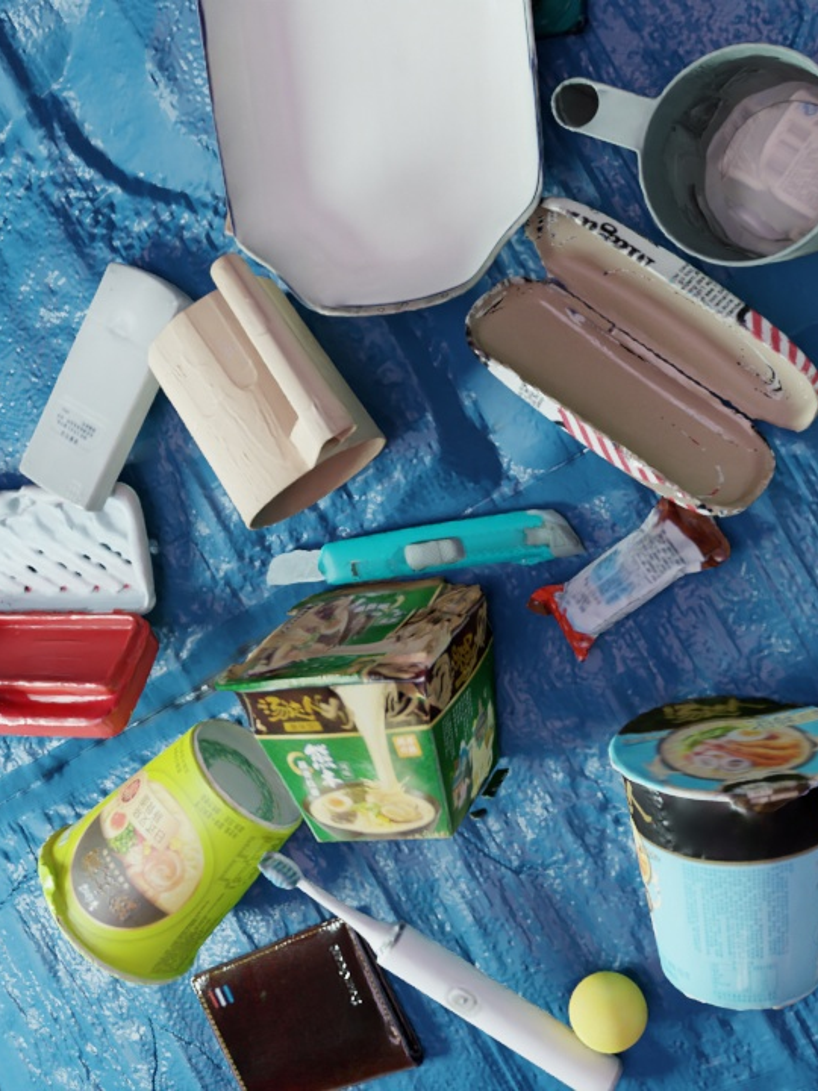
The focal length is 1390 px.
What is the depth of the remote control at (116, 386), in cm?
77.4
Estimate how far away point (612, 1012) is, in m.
0.704
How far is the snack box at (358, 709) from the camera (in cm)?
71.2
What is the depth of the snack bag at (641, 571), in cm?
68.2
